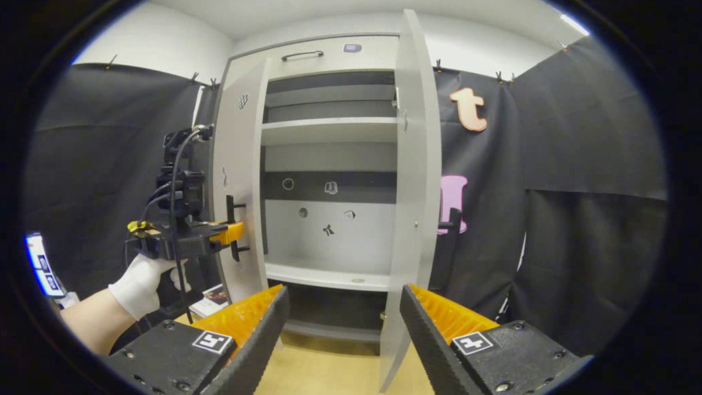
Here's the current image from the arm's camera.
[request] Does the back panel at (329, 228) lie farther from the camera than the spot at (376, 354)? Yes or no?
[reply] Yes
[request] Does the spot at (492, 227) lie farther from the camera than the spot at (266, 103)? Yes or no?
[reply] Yes
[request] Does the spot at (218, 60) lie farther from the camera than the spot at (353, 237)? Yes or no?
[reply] Yes
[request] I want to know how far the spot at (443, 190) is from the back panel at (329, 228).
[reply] ~579 millimetres
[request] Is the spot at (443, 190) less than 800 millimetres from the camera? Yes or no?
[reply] No
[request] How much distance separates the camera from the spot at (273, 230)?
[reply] Looks like 893 millimetres.
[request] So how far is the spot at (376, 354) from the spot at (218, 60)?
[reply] Looks like 2085 millimetres.
